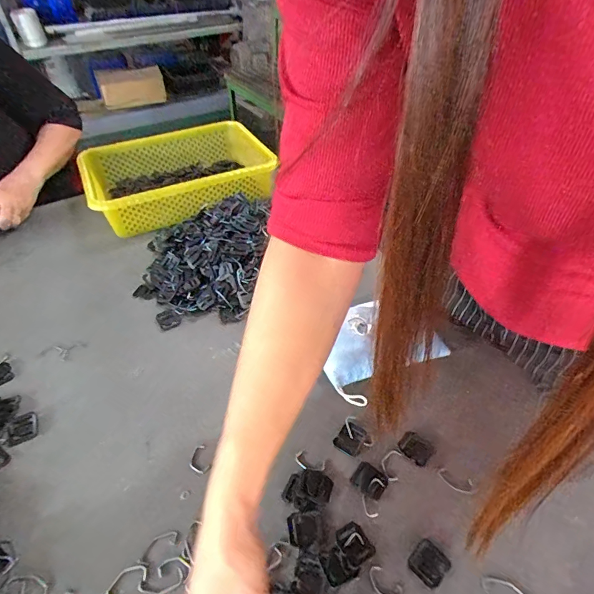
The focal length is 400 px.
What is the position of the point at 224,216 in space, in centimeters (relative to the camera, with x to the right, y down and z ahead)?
(-12.0, -13.5, 66.6)

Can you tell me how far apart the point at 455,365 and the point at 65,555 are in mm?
459

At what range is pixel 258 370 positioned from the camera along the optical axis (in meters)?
0.302

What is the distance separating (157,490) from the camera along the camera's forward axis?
1.374 feet

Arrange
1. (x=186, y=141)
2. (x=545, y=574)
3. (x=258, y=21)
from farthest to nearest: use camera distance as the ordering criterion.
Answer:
1. (x=258, y=21)
2. (x=186, y=141)
3. (x=545, y=574)

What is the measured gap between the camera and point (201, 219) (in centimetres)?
67.0

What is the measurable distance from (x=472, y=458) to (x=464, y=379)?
9.3cm

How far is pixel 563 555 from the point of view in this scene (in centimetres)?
36.9

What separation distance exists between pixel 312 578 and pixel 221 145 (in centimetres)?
86.2

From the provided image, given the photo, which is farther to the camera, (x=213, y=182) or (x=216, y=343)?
(x=213, y=182)

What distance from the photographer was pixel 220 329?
574mm

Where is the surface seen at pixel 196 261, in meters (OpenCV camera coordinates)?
(-0.158, -0.056, 0.624)

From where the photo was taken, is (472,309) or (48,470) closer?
(48,470)

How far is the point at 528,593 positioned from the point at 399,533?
0.372ft

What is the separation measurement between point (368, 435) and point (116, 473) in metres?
0.278

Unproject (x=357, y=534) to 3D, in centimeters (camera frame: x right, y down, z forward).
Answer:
(5.8, 22.7, 38.1)

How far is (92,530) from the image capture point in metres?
0.393

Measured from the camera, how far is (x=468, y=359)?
19.39 inches

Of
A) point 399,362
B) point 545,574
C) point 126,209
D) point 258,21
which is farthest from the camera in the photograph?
point 258,21

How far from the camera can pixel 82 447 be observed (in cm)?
45.2

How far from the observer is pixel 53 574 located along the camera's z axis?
1.197 ft

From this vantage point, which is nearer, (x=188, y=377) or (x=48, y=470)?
(x=48, y=470)

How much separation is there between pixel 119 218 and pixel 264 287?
1.617 ft
